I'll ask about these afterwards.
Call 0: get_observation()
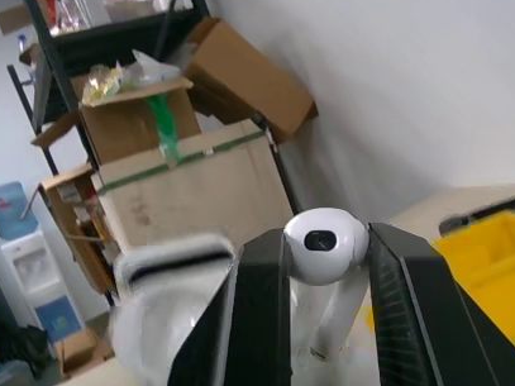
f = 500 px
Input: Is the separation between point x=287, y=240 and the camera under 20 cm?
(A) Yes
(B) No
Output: (A)
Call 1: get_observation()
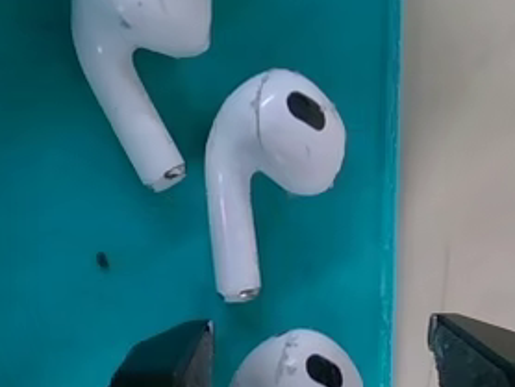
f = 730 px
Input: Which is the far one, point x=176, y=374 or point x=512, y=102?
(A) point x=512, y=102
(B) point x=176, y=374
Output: (A)
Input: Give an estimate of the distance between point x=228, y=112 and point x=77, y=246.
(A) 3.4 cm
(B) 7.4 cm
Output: (A)
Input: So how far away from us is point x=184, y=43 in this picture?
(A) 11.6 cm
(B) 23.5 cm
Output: (A)
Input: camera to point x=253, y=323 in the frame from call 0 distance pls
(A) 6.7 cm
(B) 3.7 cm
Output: (A)
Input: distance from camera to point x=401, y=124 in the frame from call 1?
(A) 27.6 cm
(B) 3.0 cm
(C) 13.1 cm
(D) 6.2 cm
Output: (C)
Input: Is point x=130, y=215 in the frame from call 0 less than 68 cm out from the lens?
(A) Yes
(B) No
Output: (B)
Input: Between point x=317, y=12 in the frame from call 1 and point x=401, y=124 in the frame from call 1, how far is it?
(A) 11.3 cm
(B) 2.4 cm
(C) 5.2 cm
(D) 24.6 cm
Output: (B)
